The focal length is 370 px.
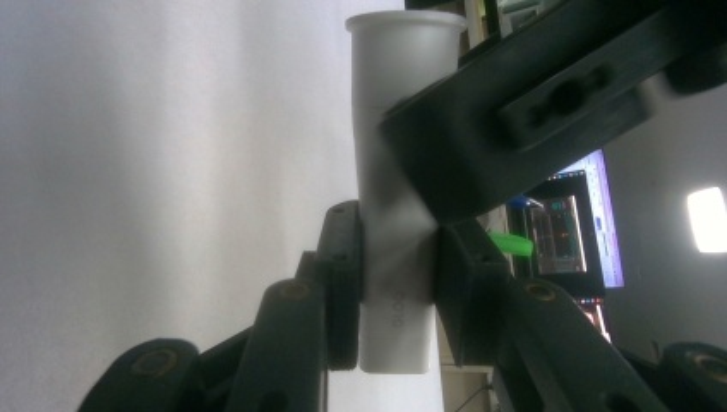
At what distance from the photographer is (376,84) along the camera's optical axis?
73mm

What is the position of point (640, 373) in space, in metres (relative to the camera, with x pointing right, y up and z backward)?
(0.046, -0.027, -0.061)

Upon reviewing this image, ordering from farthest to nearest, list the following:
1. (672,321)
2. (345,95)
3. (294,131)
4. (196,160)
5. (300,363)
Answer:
(672,321) → (345,95) → (294,131) → (196,160) → (300,363)

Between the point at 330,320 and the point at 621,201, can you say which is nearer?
the point at 330,320

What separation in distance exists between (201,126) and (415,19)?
0.347 ft

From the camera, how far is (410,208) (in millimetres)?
80

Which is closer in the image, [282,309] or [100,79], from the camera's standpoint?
[282,309]

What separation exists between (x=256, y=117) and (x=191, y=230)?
0.226 feet

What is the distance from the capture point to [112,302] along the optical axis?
10.6cm

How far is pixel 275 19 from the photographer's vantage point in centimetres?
20.4

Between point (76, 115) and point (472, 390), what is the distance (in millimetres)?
1796

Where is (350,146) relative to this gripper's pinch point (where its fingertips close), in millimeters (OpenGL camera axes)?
(-18, 51, -170)

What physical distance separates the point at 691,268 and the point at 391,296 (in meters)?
3.588

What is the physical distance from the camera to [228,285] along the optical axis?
14.9 centimetres

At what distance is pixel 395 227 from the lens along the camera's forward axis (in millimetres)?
82

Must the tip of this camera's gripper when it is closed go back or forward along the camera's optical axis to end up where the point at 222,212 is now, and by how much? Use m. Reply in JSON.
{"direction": "forward", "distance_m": 0.038}

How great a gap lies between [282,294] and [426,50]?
2.06 inches

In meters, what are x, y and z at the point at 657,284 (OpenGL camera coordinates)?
(2.289, -0.607, -2.872)

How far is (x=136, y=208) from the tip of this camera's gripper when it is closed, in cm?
8.0

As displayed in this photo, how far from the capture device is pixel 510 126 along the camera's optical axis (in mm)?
54

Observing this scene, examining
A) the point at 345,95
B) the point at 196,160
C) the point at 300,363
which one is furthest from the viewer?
the point at 345,95

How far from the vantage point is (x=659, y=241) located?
2.847 metres

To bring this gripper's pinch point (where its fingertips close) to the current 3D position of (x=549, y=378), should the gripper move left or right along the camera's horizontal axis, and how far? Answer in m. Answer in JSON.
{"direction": "right", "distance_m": 0.017}

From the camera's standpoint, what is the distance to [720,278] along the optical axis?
2593mm

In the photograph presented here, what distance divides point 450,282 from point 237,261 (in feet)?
0.341

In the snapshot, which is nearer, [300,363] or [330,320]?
[300,363]

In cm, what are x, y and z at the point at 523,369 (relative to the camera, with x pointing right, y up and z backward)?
(2.7, -2.8, -6.3)
